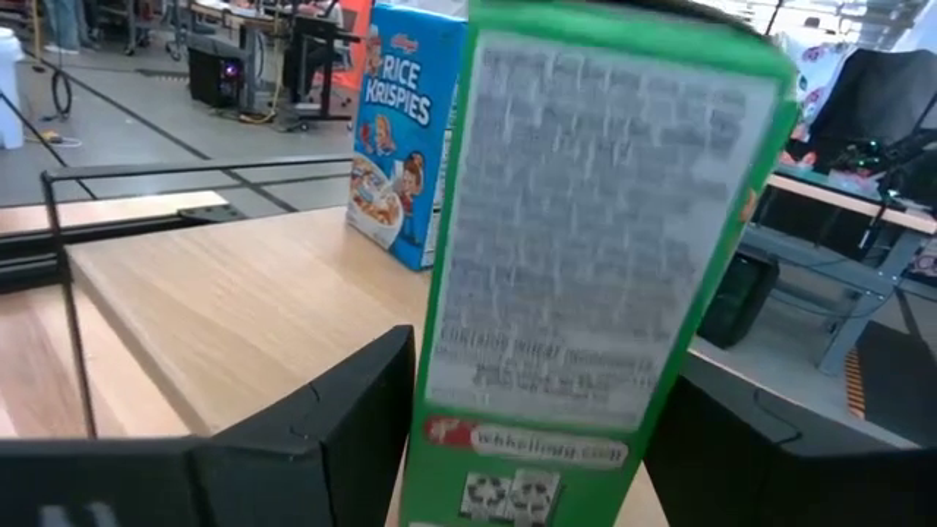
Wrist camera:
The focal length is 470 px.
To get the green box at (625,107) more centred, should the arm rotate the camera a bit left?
no
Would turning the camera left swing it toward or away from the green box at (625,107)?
away from
